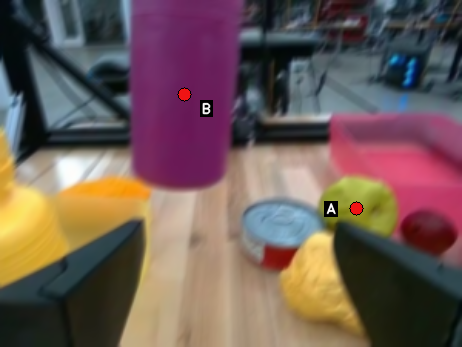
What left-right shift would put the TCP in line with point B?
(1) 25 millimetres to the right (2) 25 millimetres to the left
2
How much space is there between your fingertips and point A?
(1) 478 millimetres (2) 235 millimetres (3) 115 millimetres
2
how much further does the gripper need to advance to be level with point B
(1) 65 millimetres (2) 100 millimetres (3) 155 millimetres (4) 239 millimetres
2
